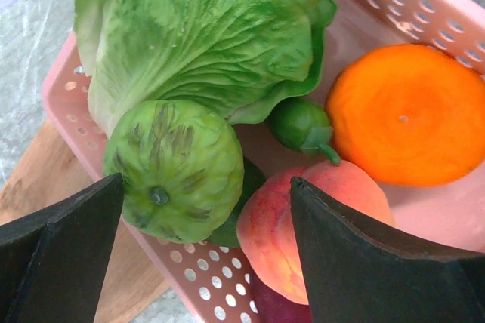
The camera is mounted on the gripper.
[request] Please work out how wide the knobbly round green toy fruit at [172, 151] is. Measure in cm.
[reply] My estimate is 6.6 centimetres.
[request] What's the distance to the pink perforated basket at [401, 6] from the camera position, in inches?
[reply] The depth is 6.6 inches.
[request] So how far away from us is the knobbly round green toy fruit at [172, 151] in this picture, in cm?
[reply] That's 14.0 centimetres.
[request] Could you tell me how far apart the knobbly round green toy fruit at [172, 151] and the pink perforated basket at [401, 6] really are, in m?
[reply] Straight line: 0.139 metres.
